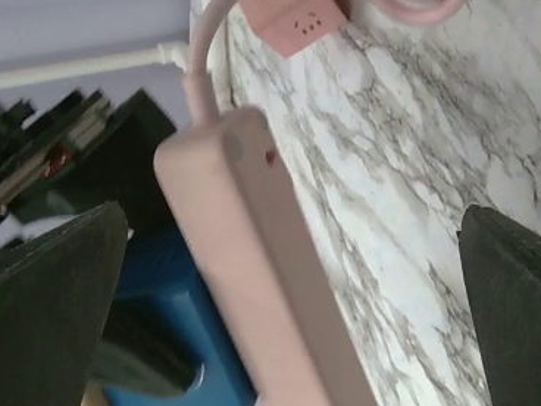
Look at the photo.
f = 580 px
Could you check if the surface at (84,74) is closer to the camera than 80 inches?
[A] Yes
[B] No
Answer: [A] Yes
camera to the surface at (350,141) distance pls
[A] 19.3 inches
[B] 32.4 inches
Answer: [A] 19.3 inches
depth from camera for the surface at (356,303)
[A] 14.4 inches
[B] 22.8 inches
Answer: [B] 22.8 inches
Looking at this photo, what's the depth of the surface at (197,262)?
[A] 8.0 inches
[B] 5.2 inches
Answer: [A] 8.0 inches
